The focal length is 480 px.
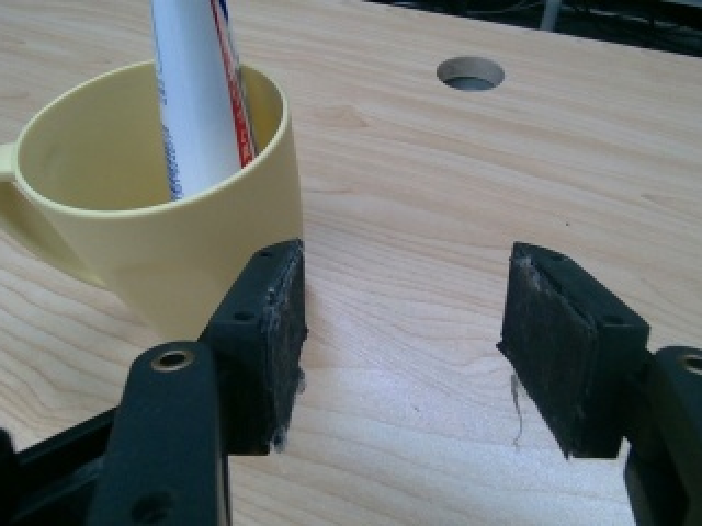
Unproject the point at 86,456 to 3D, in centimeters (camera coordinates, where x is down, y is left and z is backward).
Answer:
(2.7, 3.7, -6.8)

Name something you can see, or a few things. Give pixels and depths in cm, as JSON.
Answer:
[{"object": "yellow mug", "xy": [139, 215], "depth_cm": 13.0}]

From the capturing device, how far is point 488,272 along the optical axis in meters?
0.233

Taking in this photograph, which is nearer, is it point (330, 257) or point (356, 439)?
point (356, 439)

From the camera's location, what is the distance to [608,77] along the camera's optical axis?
33.4 centimetres

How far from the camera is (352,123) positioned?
0.318 m

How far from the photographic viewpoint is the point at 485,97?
12.90 inches

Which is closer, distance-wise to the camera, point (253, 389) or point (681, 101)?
point (253, 389)

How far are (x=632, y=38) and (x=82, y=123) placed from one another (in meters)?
1.941

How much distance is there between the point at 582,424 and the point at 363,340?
144 millimetres

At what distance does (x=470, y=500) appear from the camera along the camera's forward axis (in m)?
0.172

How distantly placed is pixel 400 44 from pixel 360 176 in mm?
159

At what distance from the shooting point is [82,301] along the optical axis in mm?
240

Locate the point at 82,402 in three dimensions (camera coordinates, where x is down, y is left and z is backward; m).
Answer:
(0.060, 0.115, -0.207)

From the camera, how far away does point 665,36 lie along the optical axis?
5.235 ft

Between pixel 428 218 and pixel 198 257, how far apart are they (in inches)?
5.63

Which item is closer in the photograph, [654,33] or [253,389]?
[253,389]

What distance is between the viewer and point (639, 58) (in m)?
0.348
